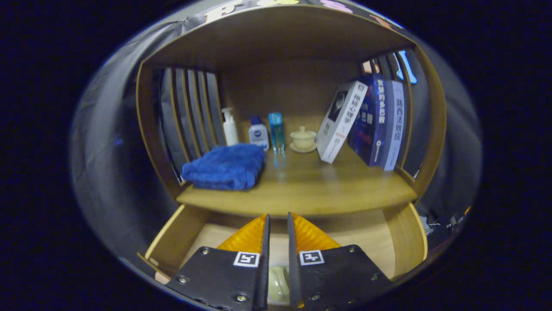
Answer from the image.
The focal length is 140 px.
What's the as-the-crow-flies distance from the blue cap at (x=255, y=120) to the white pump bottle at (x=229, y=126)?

approximately 4 inches

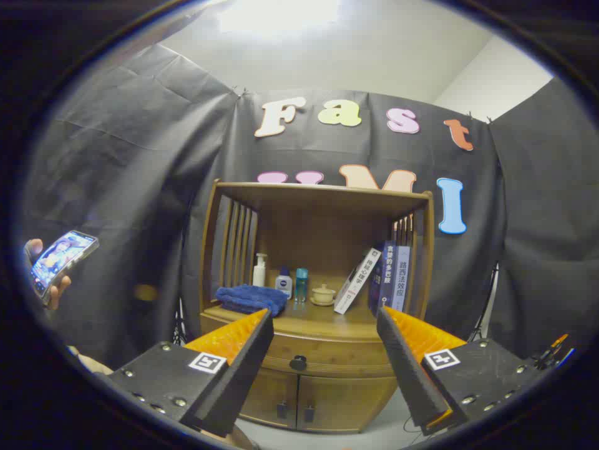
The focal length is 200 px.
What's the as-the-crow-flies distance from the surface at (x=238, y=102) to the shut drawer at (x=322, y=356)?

approximately 58 inches

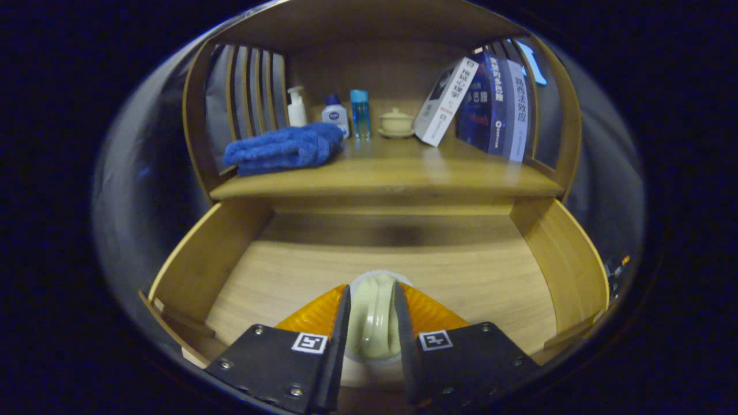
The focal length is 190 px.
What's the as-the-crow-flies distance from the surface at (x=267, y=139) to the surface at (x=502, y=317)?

approximately 16 inches

